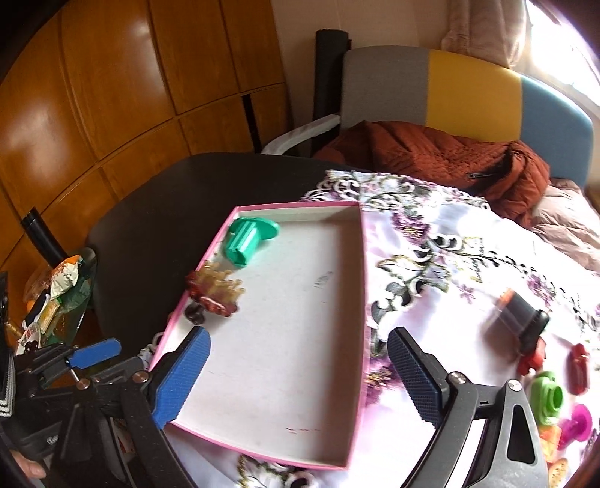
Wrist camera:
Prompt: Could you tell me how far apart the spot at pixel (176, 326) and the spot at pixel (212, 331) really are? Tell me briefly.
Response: Estimated: 1.6 in.

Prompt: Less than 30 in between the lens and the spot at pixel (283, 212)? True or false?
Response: true

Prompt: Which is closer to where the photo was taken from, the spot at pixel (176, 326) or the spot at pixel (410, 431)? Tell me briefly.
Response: Looks like the spot at pixel (410, 431).

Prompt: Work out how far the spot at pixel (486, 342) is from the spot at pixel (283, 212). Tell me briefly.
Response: Around 12.2 in, point to point.

